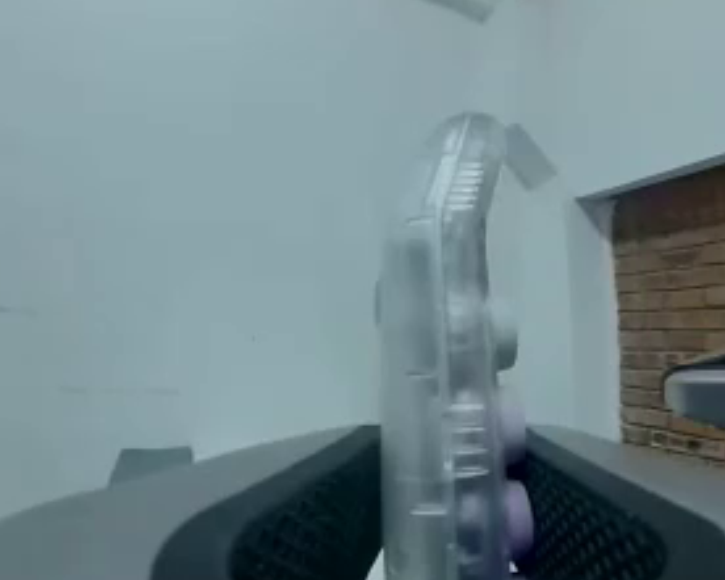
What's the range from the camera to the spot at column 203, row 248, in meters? 0.943 m
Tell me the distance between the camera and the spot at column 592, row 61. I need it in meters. 1.045 m
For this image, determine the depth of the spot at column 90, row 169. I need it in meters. 0.850 m
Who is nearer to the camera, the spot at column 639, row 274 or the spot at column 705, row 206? The spot at column 705, row 206
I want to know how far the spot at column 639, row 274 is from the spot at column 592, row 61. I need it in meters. 0.753 m
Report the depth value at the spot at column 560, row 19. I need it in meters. 1.141 m
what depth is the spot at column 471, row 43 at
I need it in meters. 1.247 m
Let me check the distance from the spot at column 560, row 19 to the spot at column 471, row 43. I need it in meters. 0.363 m
